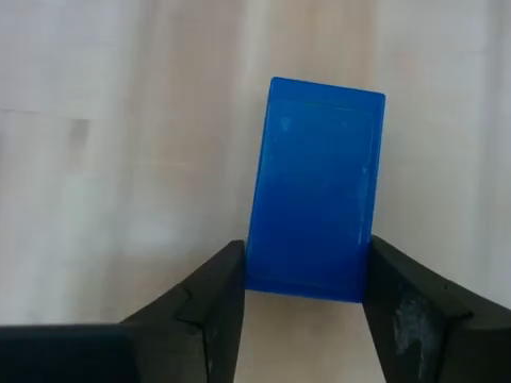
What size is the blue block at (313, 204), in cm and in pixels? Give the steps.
True span ≈ 6.2 cm
Endpoints: (301, 295), (329, 85)
Apparent span = √((329 − 301)² + (295 − 85)²) = 212 px
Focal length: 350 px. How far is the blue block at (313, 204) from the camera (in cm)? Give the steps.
Depth = focal length × true span / apparent span = 350 × 6.2 / 212 = 10.2 cm
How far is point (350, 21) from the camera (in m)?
0.125
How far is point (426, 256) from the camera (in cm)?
12.0
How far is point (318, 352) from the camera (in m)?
0.114
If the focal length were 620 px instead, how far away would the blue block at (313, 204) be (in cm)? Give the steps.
Depth = focal length × true span / apparent span = 620 × 6.2 / 212 = 18.1 cm
